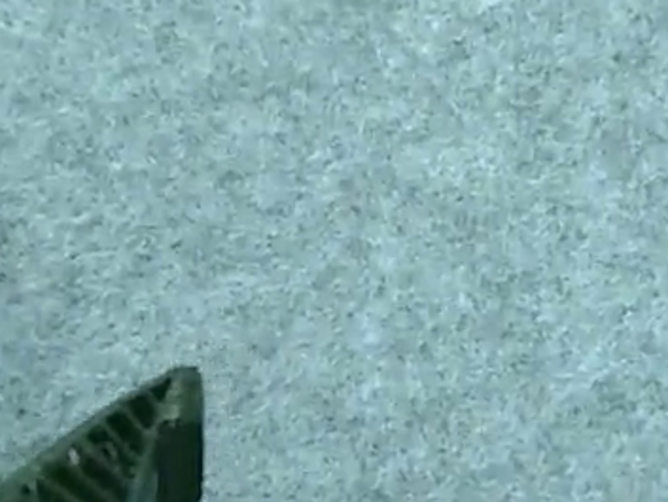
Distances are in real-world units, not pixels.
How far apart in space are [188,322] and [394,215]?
52 millimetres

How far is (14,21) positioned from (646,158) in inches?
5.92

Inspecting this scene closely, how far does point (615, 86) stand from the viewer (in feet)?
0.702

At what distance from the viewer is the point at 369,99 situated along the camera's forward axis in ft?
0.653

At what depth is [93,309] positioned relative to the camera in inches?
6.82

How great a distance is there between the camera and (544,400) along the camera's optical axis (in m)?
0.190

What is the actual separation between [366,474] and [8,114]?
0.353 feet

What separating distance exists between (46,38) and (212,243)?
6.0 centimetres

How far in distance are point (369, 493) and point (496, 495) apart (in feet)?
0.088

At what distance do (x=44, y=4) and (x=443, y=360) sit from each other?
11.9 centimetres

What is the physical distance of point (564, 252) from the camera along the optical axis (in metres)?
0.200

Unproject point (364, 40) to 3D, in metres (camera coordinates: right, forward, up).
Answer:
(0.007, 0.203, 0.050)

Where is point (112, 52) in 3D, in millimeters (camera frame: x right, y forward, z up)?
(-50, 188, 45)

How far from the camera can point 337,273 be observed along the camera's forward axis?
0.612ft

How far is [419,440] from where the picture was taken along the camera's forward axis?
7.14 inches

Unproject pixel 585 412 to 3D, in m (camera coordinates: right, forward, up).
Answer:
(0.054, 0.191, -0.035)

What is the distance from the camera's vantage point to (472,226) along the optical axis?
19.6cm

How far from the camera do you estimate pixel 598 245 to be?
0.202 metres
